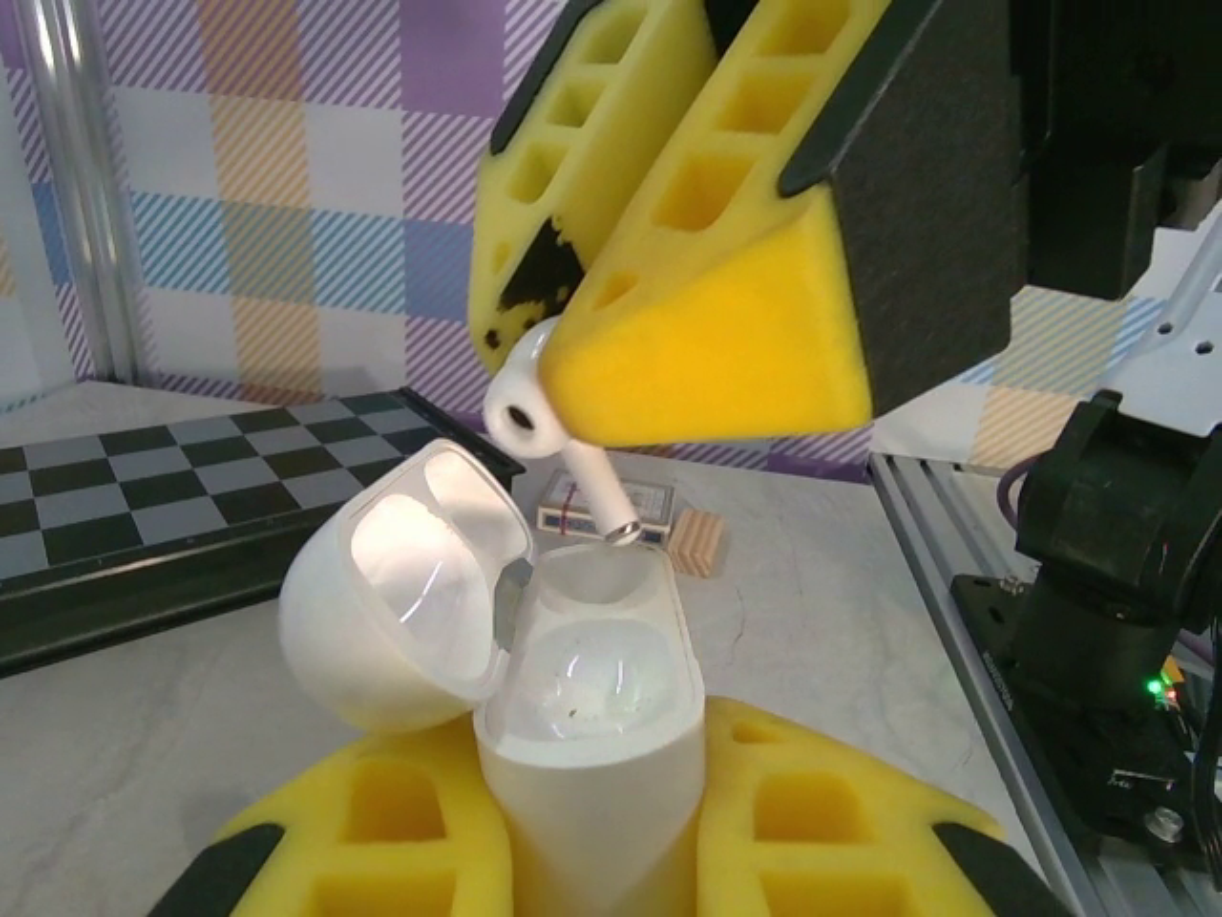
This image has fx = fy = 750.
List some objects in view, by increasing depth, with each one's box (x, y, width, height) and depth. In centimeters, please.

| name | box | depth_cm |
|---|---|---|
| black checkered chessboard | [0, 394, 439, 191] | 41.2 |
| small wooden block | [666, 508, 60, 71] | 48.5 |
| small matchbox | [537, 470, 137, 76] | 49.9 |

